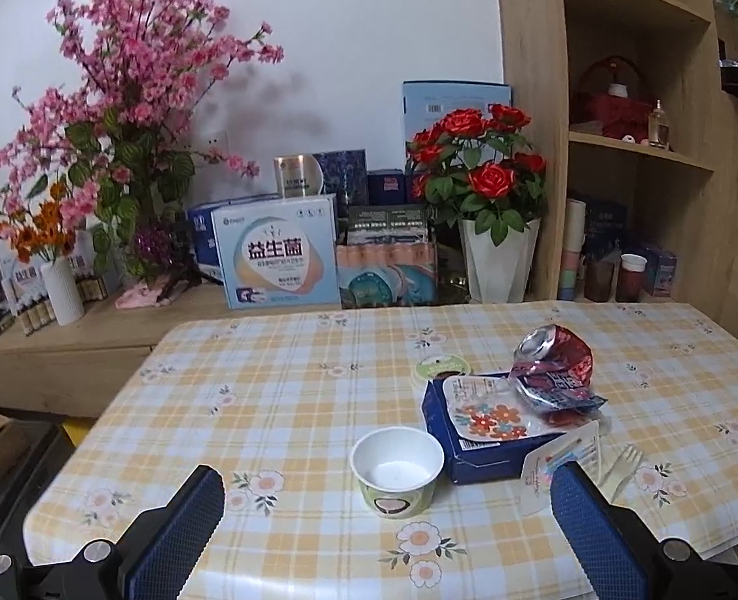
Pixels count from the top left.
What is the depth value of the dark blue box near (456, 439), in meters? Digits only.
0.367
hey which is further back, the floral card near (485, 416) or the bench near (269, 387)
bench
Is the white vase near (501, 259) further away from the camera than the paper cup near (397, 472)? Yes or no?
Yes.
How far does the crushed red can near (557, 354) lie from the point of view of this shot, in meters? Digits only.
0.447
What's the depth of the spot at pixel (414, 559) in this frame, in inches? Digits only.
11.6
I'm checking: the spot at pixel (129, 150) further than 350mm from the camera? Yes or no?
Yes.
